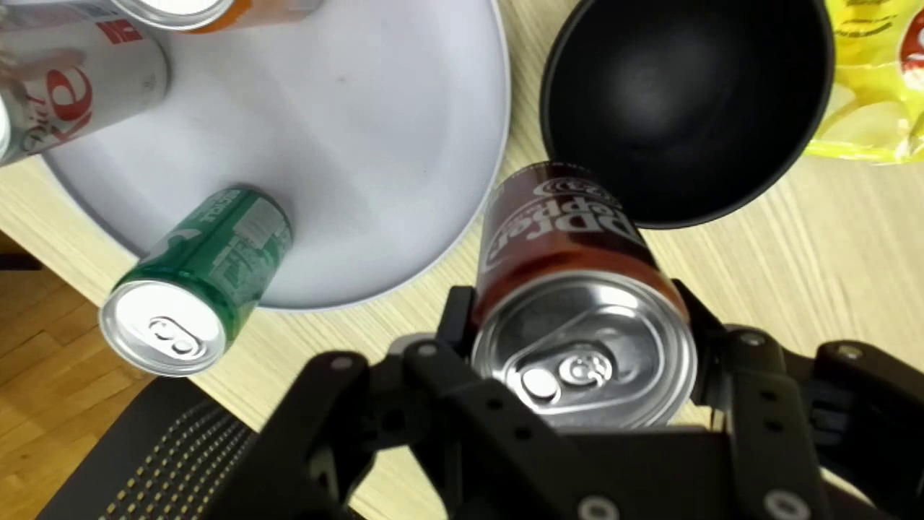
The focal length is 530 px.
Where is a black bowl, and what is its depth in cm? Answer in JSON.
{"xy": [686, 108], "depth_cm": 27.5}
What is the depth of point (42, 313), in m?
1.282
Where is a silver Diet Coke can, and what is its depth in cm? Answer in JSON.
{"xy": [94, 87], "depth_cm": 22.8}
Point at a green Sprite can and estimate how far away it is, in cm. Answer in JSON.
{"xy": [210, 268], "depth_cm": 24.3}
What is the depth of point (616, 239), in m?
0.146
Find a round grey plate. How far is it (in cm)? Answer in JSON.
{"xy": [375, 145], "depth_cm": 29.9}
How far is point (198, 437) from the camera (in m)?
0.551
